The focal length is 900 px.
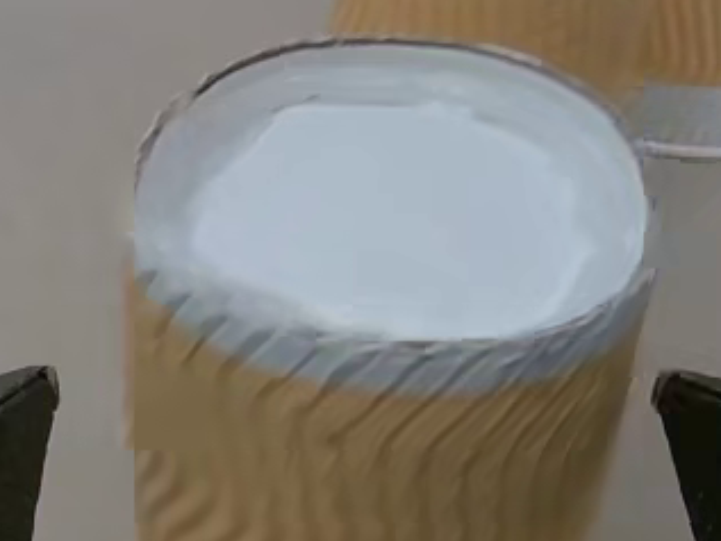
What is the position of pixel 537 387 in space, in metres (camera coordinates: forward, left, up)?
(0.084, -0.016, -0.011)

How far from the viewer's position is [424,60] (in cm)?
11.6

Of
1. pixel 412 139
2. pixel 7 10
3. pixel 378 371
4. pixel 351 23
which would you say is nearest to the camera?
pixel 378 371

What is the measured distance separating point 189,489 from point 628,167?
0.058 m

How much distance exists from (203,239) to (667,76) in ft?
0.556

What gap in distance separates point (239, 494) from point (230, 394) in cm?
1.3

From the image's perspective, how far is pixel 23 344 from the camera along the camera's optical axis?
0.580 feet

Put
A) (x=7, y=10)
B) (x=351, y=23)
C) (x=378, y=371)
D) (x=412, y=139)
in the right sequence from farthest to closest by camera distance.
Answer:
(x=7, y=10), (x=351, y=23), (x=412, y=139), (x=378, y=371)

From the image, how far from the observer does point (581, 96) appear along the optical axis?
0.110 m

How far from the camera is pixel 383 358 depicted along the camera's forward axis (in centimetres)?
8.0

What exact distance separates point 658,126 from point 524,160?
0.483 feet

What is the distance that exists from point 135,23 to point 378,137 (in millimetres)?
192

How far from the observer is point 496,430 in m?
0.085

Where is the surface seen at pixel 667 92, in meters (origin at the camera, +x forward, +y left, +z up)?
(0.229, -0.074, 0.043)

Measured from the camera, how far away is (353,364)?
8.0 cm

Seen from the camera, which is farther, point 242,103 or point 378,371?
point 242,103

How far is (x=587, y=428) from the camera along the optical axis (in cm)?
9.3

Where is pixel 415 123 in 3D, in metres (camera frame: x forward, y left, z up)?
(0.109, -0.006, 0.017)

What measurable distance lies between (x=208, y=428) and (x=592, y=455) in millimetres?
42

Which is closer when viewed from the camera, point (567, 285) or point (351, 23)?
point (567, 285)

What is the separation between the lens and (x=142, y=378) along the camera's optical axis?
0.298 ft

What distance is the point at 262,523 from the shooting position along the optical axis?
0.091 metres
